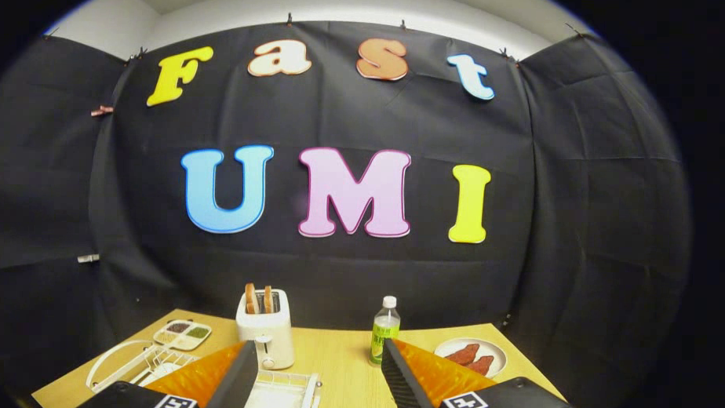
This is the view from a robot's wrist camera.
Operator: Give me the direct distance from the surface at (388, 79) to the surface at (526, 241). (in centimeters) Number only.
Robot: 88.4
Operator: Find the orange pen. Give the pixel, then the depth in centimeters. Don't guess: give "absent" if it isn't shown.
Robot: absent
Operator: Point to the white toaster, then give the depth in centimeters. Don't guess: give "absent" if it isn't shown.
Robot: (264, 326), 44.1 centimeters
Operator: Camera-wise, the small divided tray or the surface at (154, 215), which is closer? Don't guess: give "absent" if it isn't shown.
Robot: small divided tray
